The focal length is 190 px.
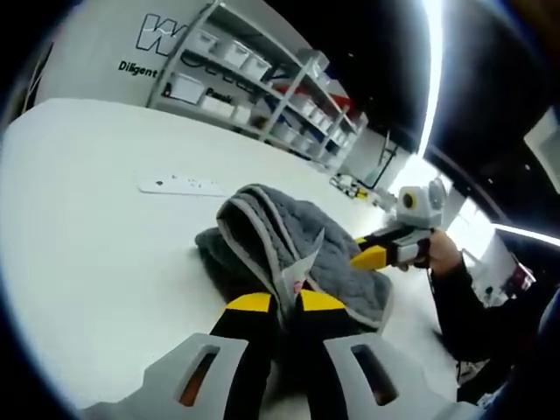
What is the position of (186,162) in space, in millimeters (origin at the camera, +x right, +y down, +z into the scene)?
(-183, -90, 312)

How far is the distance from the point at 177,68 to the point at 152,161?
7.417ft

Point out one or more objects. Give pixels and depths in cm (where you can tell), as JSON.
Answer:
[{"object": "grey towel", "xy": [293, 254], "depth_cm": 12.4}, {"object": "small care label", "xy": [302, 269], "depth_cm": 11.7}, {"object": "flat white strip", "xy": [182, 185], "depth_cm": 24.0}, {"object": "white table", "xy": [96, 210]}]

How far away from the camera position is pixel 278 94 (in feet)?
6.742

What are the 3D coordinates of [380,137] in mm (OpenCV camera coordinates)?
(3208, -2377, 5205)

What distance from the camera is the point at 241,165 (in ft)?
1.510

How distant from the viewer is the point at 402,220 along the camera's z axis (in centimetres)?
25.5

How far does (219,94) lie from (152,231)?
266.5 cm

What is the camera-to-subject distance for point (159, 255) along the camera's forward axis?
13.1 centimetres

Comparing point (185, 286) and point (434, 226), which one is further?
point (434, 226)

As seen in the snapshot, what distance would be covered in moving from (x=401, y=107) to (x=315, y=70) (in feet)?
7.519

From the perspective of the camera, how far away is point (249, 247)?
0.118 meters

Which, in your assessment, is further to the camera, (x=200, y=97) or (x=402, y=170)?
(x=402, y=170)

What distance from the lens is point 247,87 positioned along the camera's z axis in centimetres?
231.5

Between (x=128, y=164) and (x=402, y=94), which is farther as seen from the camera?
(x=402, y=94)

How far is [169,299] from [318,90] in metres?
3.273

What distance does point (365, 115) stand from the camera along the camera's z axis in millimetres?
4557

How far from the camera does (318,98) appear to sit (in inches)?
120.09
